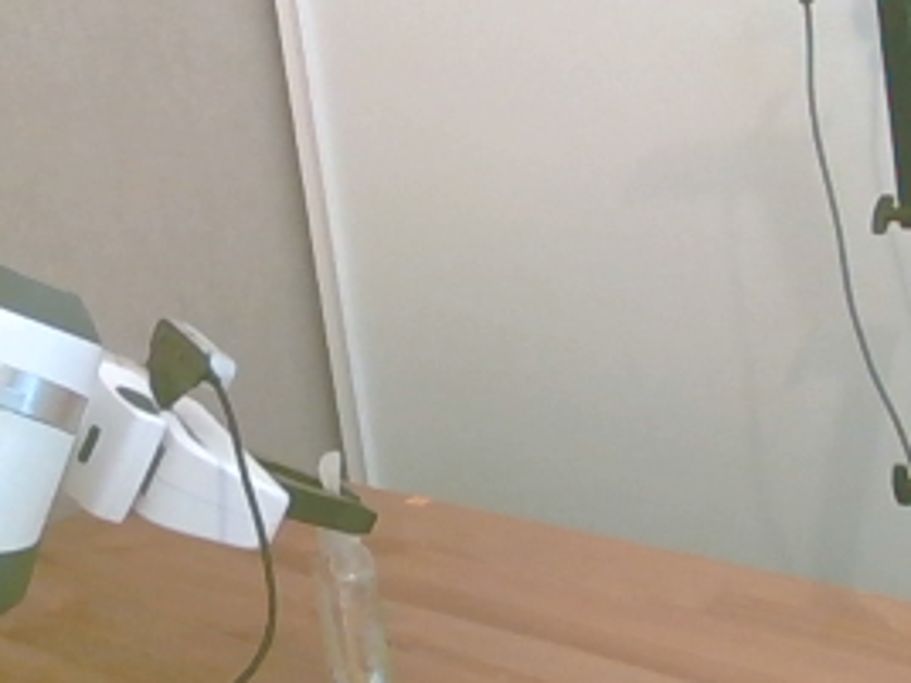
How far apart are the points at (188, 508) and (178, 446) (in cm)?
3.4
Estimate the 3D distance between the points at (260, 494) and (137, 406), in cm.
8.3
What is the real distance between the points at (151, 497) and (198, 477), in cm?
2.9
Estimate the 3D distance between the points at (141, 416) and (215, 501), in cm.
6.2
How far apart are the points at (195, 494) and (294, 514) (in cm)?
11.7
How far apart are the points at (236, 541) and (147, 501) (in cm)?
5.3
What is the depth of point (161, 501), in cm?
73.5
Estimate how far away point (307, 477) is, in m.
0.874
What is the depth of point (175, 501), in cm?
73.4
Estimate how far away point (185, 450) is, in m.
0.734
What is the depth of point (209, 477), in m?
0.736
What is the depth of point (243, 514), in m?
0.744
